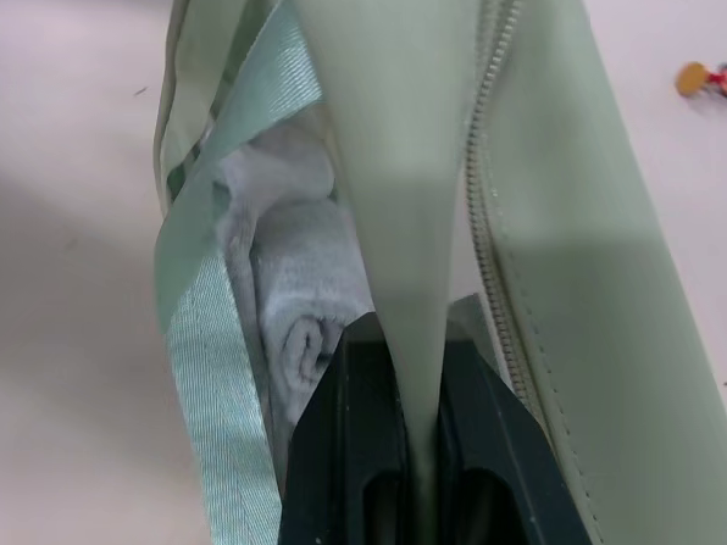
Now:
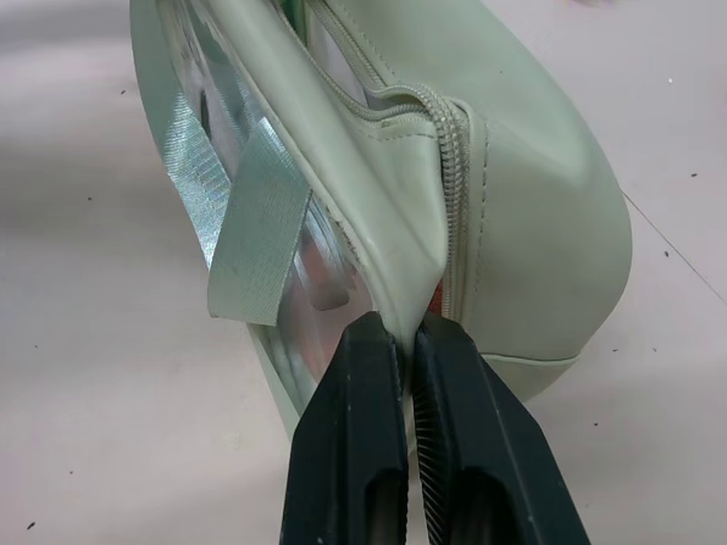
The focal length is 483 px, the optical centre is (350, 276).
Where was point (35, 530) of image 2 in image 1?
out of view
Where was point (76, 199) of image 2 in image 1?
[55, 237]
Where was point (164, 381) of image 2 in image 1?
[108, 514]
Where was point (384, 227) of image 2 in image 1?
out of view
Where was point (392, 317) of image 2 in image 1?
moved
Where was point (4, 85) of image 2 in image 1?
out of view
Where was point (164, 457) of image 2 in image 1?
out of view
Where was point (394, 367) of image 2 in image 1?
on the gripper
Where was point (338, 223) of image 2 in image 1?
out of view
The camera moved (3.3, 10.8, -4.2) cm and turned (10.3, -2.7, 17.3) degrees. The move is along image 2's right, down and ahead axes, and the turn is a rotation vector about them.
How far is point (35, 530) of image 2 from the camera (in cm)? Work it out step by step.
Match in image 1: out of view, so can't triangulate
Depth by eye ≈ 18.5 cm
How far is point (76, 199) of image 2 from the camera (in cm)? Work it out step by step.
Match in image 1: (55, 237)
Lens distortion: small
Corrected for the turn = (55, 237) rotated by (-10.3, 2.7, -17.3) degrees = (95, 408)
Shift in y = 408 − 199 = 209 px
Pixels from centre = 408 − 276 = 132 px
Depth = (focal length × move down − pixels from centre × move ahead) ÷ shift = (483 × 10.8 − 132 × (-4.2)) ÷ 209 = (5216.4 − (-554.4)) ÷ 209 = 5770.8 ÷ 209 = 27.6 cm
